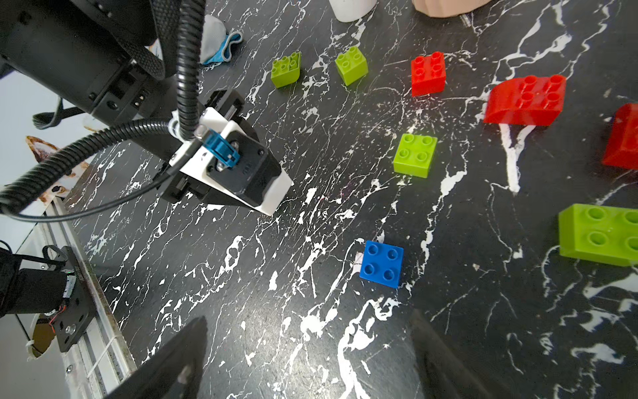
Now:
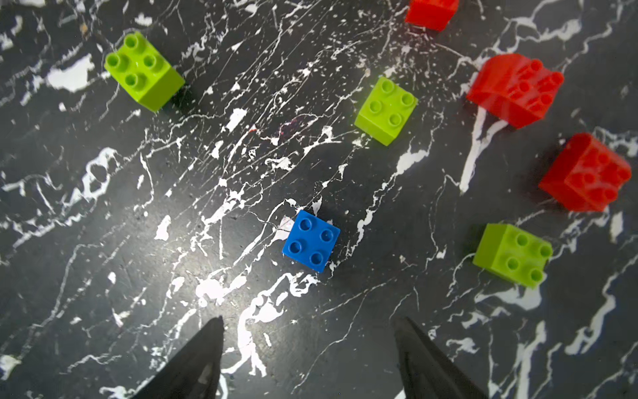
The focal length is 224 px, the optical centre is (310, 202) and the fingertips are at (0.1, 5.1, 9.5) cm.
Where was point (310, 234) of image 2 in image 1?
[379, 256]
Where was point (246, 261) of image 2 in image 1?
[334, 296]
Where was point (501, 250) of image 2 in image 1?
[578, 230]
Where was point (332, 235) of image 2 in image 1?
[396, 253]
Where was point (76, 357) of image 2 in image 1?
[222, 396]
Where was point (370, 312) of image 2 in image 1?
[461, 326]
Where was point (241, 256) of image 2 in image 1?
[330, 291]
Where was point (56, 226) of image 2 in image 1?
[210, 293]
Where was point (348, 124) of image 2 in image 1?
[389, 173]
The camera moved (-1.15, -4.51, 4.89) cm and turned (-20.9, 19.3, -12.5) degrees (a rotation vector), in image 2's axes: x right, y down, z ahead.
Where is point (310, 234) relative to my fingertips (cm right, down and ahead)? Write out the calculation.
Match in image 1: (379, 256)
Lens distortion: small
With the camera's turn undone = (379, 256) rotated by (20.9, -19.3, 12.5) degrees = (297, 177)
Shift in y = 177 - 234 = -57 px
Pixels from centre = 177 - 202 = -25 px
Depth = (focal length * move down - pixels from centre * move ahead) / shift = (224 * (-4.51) - (-25) * 4.89) / (-57) = (-1010.24 - (-122.25)) / (-57) = -887.99 / (-57) = 15.6 cm
Right of the camera = (x - centre x) * depth / focal length = (310 - 310) * 15.6 / 224 = 0.0 cm
Down from the camera = (y - centre y) * depth / focal length = (234 - 202) * 15.6 / 224 = 2.2 cm
Offset = (right, down, depth) - fingertips = (0.0, 2.2, 15.6) - (0.1, 5.1, 9.5) = (-0.1, -2.9, 6.1) cm
Between the fingers? no
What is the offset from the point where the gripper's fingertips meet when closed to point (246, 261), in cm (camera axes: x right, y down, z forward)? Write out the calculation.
Match in image 1: (334, 296)
Lens distortion: small
With the camera's turn undone = (334, 296) rotated by (20.9, -19.3, 12.5) degrees = (247, 205)
Shift in y = 205 - 261 = -56 px
Pixels from centre = 205 - 202 = 3 px
Depth = (focal length * move down - pixels from centre * move ahead) / shift = (224 * (-4.51) - 3 * 4.89) / (-56) = (-1010.24 - 14.67) / (-56) = -1024.91 / (-56) = 18.3 cm
Right of the camera ≈ -5.2 cm
Down from the camera ≈ 4.5 cm
Offset = (right, down, depth) - fingertips = (-5.2, 4.5, 18.3) - (0.1, 5.1, 9.5) = (-5.3, -0.6, 8.8) cm
Between the fingers? no
